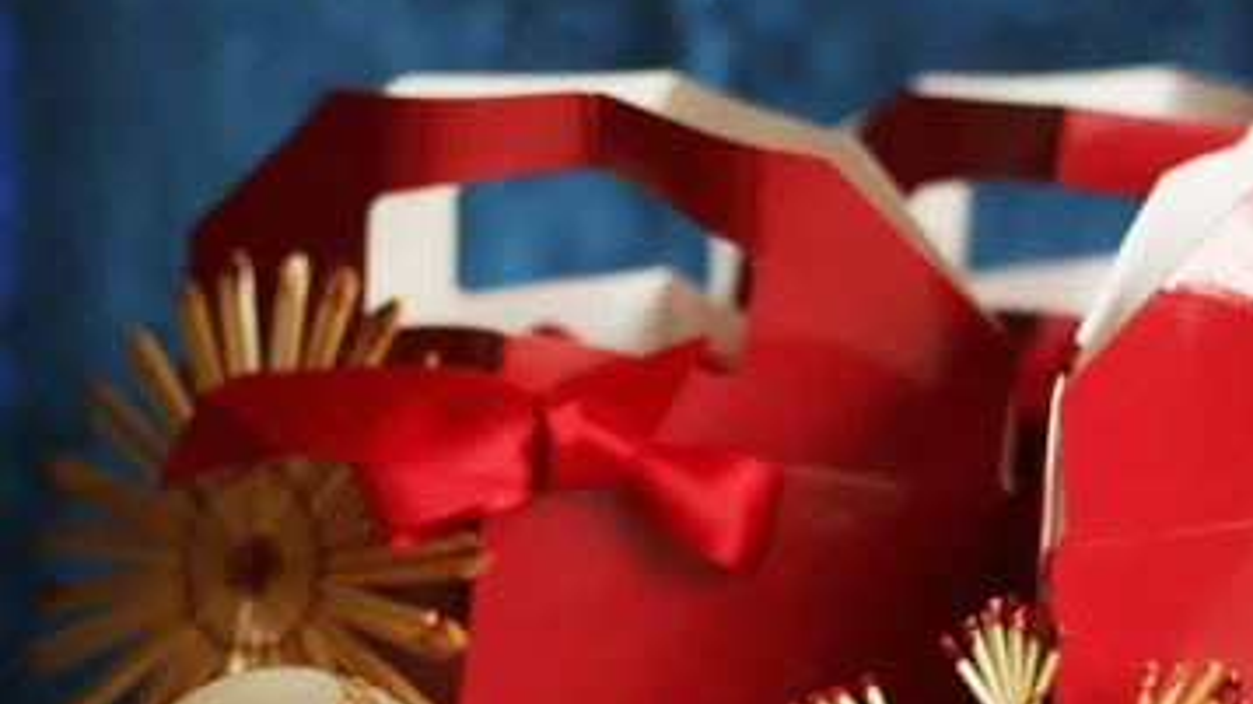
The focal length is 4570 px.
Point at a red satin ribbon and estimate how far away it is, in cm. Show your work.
Location: (495, 443)
Endpoints: (194, 415), (775, 478)
Size in pixels = √((775 - 194)² + (478 - 415)²) = 584 px
True size ≈ 9.8 cm
Depth = focal length · true size / size in pixels = 4570 · 9.8 / 584 = 76.7 cm
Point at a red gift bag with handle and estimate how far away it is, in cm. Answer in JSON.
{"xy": [1037, 320], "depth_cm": 88.8}
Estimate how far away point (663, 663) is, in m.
0.78
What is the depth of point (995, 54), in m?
1.02
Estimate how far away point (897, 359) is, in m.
0.79
